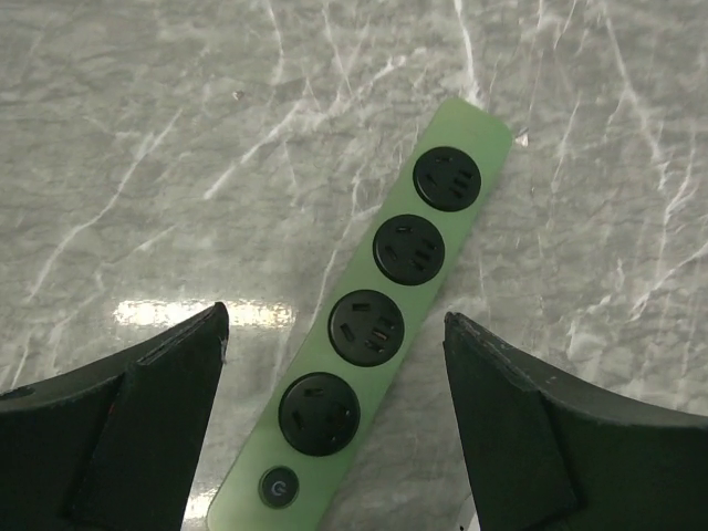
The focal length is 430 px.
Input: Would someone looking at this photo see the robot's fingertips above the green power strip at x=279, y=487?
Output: yes
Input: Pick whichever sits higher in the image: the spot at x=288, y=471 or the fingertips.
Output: the fingertips
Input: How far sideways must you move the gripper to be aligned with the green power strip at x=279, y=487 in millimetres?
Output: 26 left
